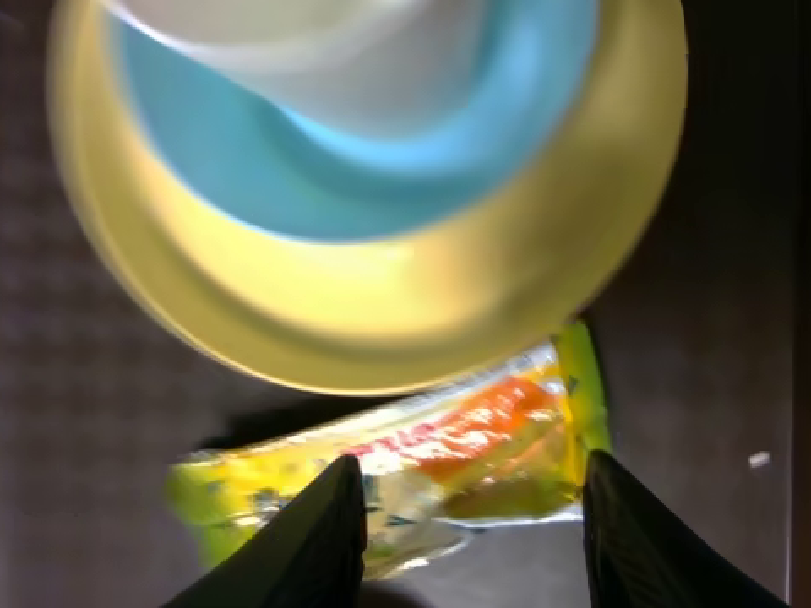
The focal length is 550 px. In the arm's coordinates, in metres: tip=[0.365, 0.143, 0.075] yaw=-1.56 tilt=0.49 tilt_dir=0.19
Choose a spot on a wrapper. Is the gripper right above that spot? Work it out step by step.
Wrapper: pixel (436, 443)
Going straight down, the gripper lands at: (485, 431)
Error right in the picture ~ -0.014 m
Error up in the picture ~ -0.004 m
Picture right, in the arm's axes = (cos(yaw), sin(yaw)) = (cos(-1.56), sin(-1.56)) = (0.011, -1.000)
Picture up, in the arm's axes = (-sin(yaw), cos(yaw)) = (1.000, 0.011)
Move = error right * picture right + error up * picture up = -0.014 * (0.011, -1.000) + (-0.004) * (1.000, 0.011) = (-0.004, 0.014) m
Target = tip + move = (0.365, 0.143) + (-0.004, 0.014) = (0.361, 0.157) m
Distance to move = sqrt((-0.004)**2 + 0.014**2) = 0.015 m
Lined up (within 0.02 m)? 0.015 < 0.02, so yes
